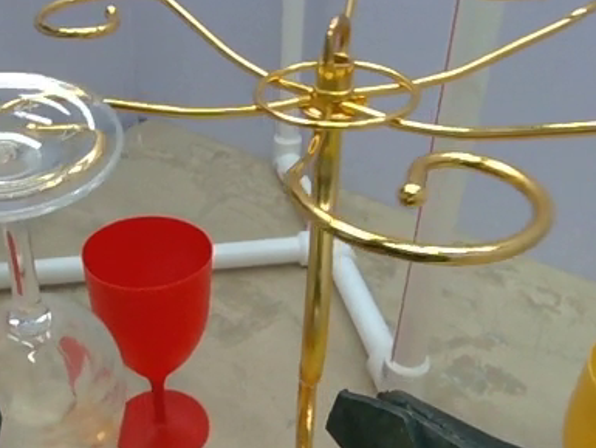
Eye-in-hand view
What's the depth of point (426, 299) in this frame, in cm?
Roughly 47.5 cm.
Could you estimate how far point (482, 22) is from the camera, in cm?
37.4 cm from the camera.
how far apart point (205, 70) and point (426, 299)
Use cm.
They're about 50.8 cm apart.
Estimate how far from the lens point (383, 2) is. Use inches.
Its depth is about 27.8 in.
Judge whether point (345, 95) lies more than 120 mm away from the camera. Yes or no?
Yes.
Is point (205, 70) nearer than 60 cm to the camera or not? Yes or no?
No.
